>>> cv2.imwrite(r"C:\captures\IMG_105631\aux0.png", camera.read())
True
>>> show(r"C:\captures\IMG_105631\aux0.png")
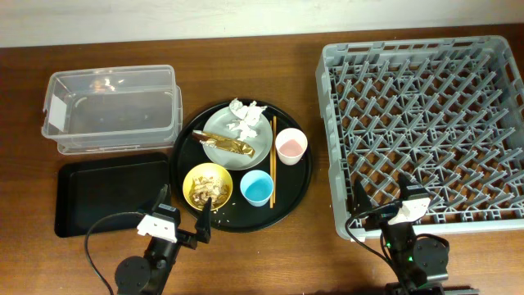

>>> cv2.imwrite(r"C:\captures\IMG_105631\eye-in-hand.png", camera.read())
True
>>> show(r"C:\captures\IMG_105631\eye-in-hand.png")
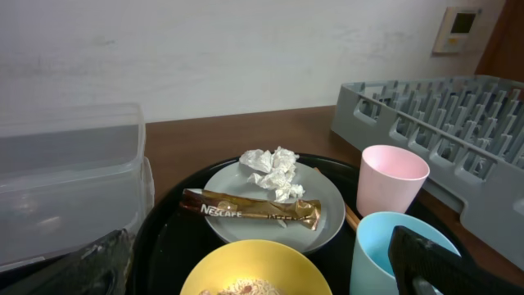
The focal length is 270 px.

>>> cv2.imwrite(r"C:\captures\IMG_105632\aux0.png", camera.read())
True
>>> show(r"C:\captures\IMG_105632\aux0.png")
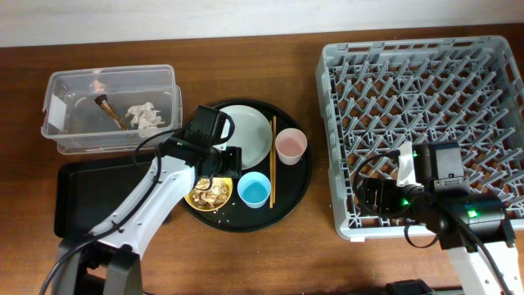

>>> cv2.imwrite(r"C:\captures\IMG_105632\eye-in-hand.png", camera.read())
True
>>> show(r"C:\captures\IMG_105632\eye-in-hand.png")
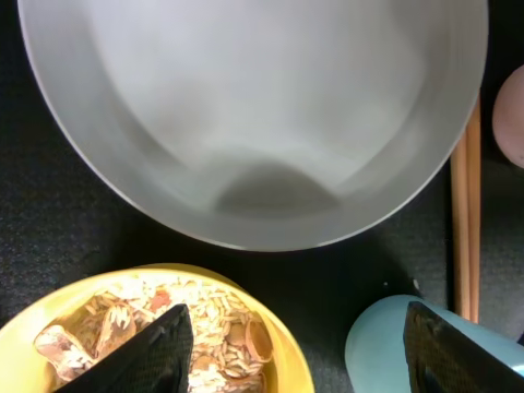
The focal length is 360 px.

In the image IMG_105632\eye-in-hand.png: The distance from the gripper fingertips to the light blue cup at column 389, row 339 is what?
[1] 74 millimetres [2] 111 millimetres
1
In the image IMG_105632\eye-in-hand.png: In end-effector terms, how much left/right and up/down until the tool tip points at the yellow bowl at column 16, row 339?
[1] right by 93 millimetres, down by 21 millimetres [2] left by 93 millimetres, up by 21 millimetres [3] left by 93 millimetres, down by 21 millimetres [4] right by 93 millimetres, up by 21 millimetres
3
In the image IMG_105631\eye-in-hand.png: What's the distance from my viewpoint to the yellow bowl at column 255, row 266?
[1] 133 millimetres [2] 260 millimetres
2
